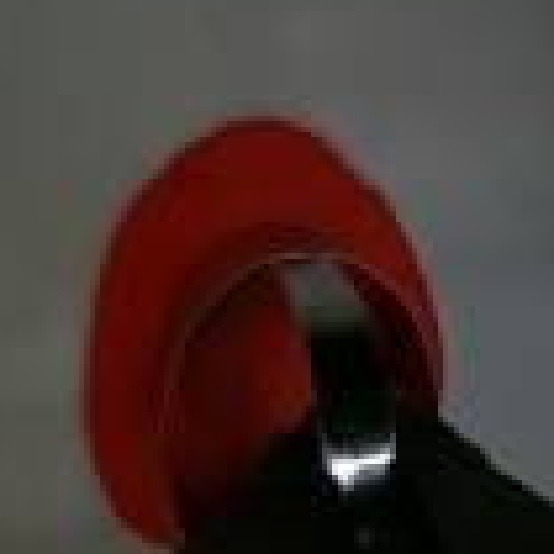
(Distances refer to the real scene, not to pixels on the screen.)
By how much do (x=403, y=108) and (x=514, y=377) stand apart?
0.063m

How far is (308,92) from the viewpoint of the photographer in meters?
0.206

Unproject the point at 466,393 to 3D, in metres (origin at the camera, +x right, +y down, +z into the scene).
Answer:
(0.052, 0.024, 0.222)

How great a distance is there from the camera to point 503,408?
22.4 cm

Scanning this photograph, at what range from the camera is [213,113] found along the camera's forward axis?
0.667ft

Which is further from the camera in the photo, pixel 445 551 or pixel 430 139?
pixel 430 139

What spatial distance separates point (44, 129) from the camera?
19.8 cm

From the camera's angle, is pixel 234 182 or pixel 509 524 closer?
pixel 509 524

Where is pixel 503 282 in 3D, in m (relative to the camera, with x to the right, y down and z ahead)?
(0.061, 0.001, 0.220)

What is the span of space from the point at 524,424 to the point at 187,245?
102 millimetres

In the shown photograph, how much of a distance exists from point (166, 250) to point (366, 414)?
9.7cm

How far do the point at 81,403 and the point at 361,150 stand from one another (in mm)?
85

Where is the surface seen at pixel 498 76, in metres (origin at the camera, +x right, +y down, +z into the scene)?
(0.057, -0.039, 0.214)

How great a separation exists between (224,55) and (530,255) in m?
0.090

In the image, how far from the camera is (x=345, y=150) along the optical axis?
209mm

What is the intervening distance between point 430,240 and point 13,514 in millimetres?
118

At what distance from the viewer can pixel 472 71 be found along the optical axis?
8.36 inches

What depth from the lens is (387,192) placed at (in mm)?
212

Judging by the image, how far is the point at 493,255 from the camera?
219mm

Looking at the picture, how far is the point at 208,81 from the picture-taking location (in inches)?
7.96

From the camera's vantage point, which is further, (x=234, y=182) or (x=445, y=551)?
(x=234, y=182)
